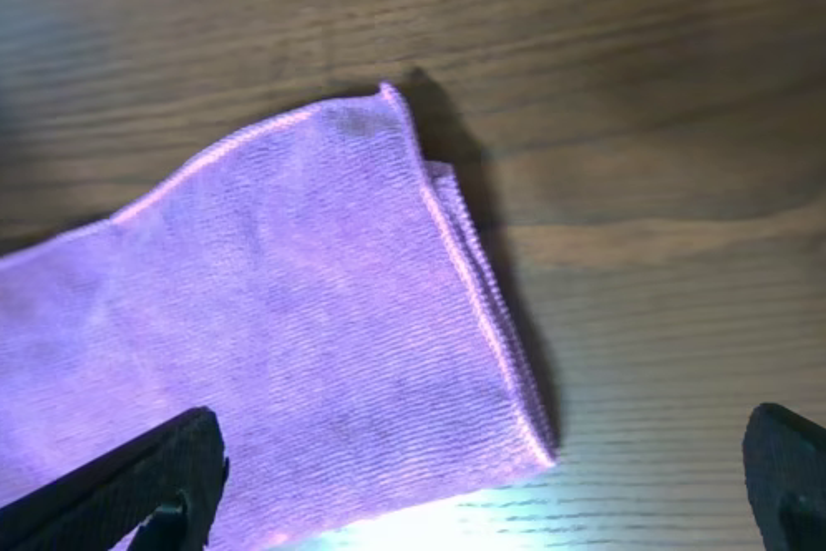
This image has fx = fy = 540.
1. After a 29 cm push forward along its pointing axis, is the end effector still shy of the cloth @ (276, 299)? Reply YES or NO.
NO
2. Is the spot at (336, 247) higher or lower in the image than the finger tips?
higher
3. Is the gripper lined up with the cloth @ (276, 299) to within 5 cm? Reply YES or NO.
NO
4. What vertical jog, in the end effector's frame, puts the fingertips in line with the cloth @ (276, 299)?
down by 3.9 cm
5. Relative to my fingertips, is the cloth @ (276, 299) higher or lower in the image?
higher
